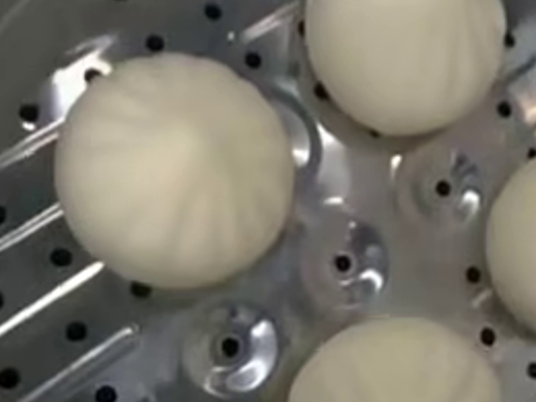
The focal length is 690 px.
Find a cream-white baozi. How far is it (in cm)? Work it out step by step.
Pixel: (176, 151)
Edge pixels: (56, 171), (293, 171)
Size in the image = 293 − 56 = 237 px
Physical size ≈ 7.0 cm
Depth = focal length × physical size / size in the image = 690 × 7.0 / 237 = 20.4 cm
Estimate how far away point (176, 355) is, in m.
0.229
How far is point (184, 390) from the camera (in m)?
0.229
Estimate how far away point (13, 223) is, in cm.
21.9
